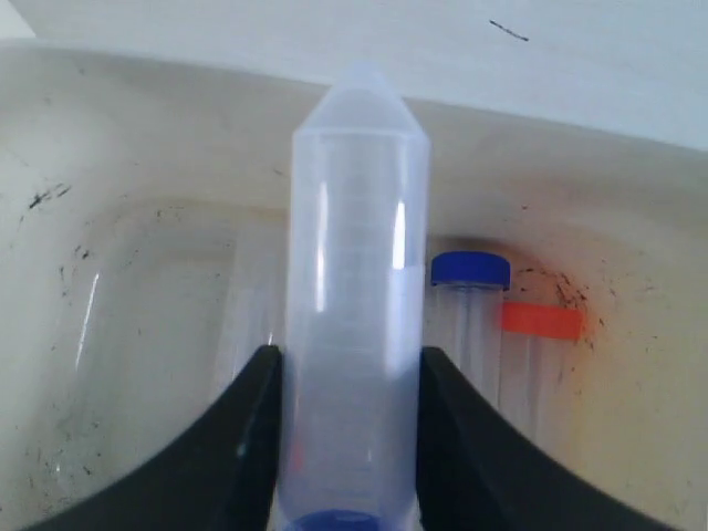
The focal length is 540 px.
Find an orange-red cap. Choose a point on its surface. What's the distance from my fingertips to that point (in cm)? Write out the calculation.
Where the fingertips would meet: at (349, 387), depth ≈ 12.0 cm
Orange-red cap: at (532, 320), depth ≈ 23.5 cm
Forward = object depth - fingertip depth = 23.5 - 12.0 = 11.5 cm
Right of the fingertips ≈ 7.8 cm
Down from the fingertips ≈ 0.2 cm
Total distance = sqrt(forward^2 + right^2 + down^2) = sqrt(11.5^2 + 7.8^2 + 0.2^2) = 13.9 cm
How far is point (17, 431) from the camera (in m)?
0.21
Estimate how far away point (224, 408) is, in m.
0.09
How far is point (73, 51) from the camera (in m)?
0.12
